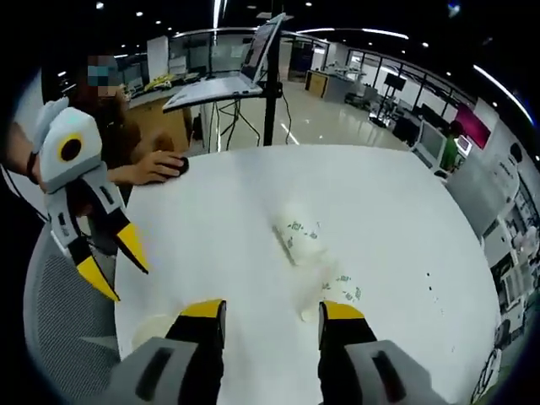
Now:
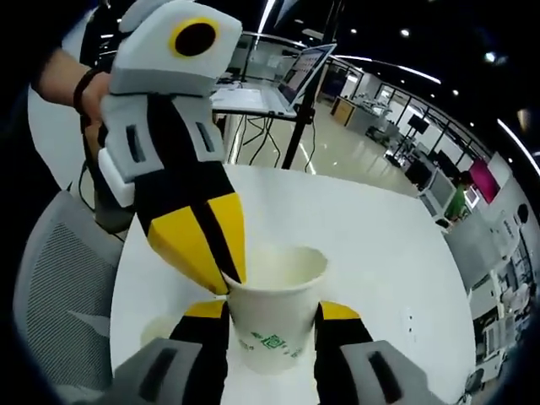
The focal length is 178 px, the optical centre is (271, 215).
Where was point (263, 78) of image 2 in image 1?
[230, 70]
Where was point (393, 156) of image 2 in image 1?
[377, 118]
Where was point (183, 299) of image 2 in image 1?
[180, 300]
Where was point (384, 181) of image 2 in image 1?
[373, 144]
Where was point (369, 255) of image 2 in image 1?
[369, 215]
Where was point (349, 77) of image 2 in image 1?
[316, 50]
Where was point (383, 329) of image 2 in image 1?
[401, 293]
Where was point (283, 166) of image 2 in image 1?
[265, 143]
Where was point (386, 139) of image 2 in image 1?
[367, 103]
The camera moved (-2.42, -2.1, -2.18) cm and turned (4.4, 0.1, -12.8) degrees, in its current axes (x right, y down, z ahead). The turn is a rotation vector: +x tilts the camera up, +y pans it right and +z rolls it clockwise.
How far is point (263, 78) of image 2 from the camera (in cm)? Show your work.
Match in image 1: (230, 70)
Lens distortion: too large to triangulate
Depth by eye ≈ 466.4 cm
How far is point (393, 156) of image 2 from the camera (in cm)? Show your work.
Match in image 1: (377, 118)
Lens distortion: too large to triangulate
Depth by eye ≈ 339.0 cm
